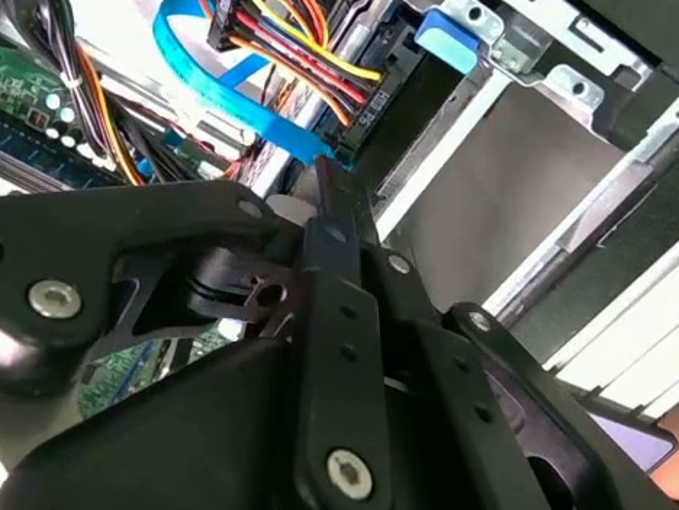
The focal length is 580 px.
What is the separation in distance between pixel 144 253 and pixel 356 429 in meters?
0.045

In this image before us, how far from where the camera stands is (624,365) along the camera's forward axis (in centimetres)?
42.4

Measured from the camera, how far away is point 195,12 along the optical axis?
7.35 inches

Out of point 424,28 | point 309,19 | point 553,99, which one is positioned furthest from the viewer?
point 309,19

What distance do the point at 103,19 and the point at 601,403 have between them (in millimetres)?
421

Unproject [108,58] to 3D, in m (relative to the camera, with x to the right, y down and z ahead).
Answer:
(-0.124, -0.105, 0.295)

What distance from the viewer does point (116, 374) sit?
15.41 inches

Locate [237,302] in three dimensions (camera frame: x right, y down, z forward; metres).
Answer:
(-0.021, 0.010, 0.118)

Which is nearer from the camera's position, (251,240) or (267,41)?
(251,240)

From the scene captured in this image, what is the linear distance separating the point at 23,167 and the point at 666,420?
47.5 cm

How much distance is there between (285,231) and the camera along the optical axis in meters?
0.122

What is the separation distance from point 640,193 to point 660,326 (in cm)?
28.9

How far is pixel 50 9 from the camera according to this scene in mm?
212

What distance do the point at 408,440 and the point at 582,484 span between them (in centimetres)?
3.4

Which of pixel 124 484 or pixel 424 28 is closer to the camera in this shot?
pixel 124 484

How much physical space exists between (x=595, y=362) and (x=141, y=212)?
15.65 inches

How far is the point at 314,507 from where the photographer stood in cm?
6.2

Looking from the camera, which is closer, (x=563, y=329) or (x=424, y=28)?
(x=424, y=28)

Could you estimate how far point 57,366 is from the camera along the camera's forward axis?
6.8 centimetres

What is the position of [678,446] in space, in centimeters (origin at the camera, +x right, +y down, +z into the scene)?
(25.5, 14.4, 46.0)

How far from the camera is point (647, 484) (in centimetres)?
10.0

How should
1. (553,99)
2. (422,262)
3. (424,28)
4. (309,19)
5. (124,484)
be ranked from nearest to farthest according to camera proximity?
1. (124,484)
2. (424,28)
3. (553,99)
4. (309,19)
5. (422,262)

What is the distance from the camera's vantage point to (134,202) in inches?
3.87
